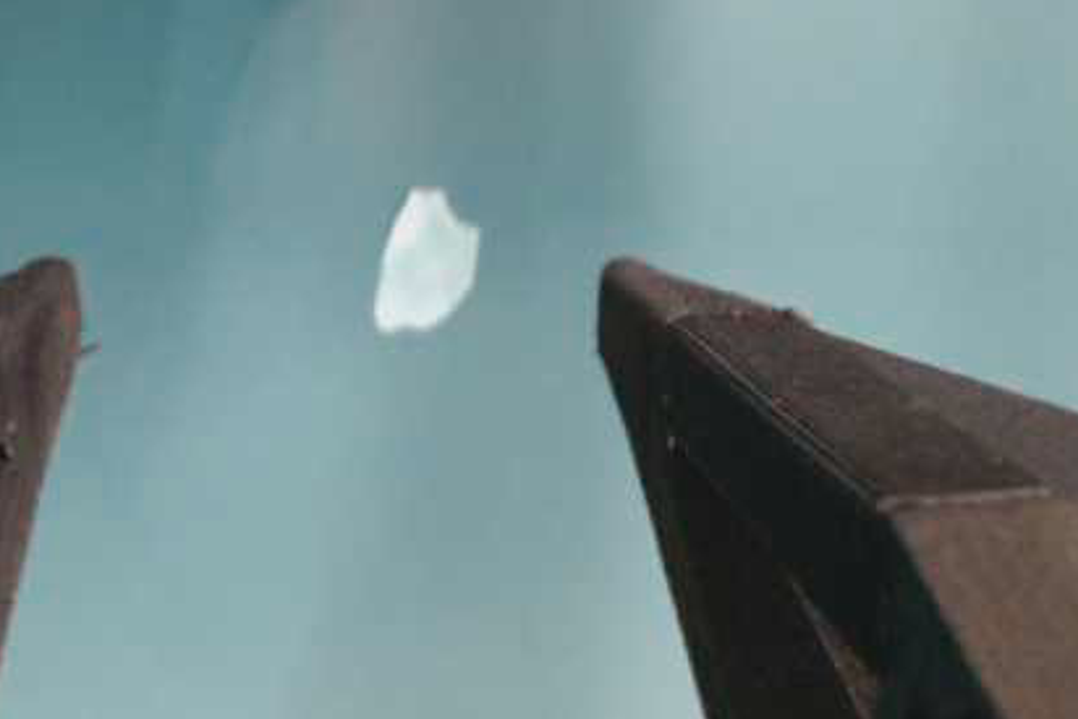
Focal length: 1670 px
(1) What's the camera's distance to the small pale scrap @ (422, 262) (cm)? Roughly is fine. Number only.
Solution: 21
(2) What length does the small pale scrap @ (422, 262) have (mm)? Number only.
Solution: 18
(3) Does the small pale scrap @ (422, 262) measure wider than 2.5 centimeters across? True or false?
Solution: false
